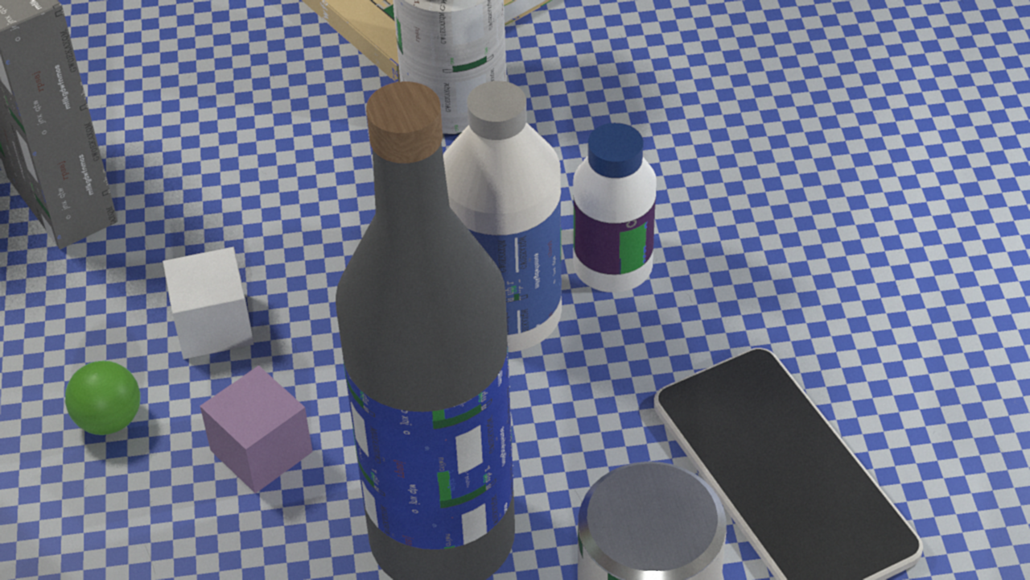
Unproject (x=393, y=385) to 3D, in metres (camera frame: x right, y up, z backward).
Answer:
(-0.053, -0.042, -0.861)

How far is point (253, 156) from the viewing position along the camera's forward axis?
1.194 meters

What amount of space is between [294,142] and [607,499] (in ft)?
1.366

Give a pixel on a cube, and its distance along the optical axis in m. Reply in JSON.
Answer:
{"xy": [257, 428], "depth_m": 1.008}

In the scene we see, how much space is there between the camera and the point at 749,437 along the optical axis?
1.035m

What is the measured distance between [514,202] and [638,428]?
0.476 ft

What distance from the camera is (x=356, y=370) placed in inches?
34.34

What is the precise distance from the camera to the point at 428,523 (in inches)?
36.94

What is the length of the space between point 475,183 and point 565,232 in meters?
0.155

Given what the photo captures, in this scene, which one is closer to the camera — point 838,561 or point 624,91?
point 838,561

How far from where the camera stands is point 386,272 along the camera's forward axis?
2.725 feet

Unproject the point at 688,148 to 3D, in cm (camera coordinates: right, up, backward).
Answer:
(10.6, 8.6, -119.0)

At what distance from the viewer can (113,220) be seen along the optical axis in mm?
1156

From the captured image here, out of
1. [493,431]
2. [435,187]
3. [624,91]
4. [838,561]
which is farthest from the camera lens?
[624,91]

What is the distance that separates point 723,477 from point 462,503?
0.525ft

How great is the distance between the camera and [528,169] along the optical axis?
100.1 centimetres

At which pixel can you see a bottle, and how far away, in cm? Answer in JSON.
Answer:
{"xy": [614, 210], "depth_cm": 106.4}

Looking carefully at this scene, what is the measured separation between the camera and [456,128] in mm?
1192

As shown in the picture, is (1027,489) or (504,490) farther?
(1027,489)
